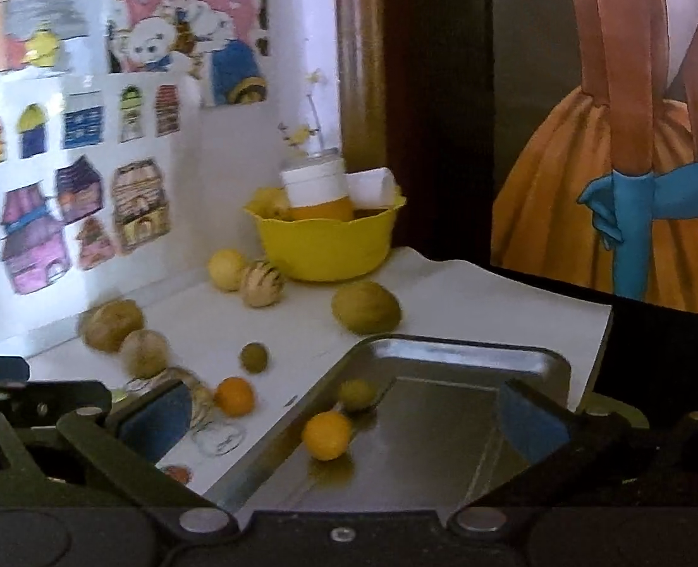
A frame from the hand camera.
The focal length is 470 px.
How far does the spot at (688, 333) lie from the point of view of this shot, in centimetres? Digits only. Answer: 67.1
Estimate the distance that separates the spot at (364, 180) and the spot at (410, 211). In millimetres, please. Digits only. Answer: 173
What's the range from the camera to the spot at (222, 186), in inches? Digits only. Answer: 24.5
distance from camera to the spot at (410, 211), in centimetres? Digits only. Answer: 77.4
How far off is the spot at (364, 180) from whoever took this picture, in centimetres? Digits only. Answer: 62.2
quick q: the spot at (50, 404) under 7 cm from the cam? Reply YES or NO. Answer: NO
